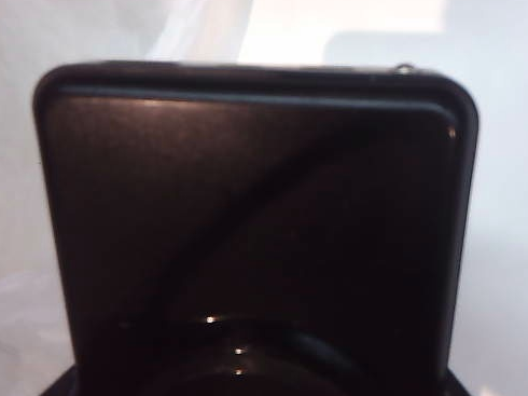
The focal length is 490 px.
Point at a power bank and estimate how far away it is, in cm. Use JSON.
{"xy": [256, 226], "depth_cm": 7.7}
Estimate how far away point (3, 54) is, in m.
0.234
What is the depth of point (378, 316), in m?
0.079
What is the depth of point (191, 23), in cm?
19.4
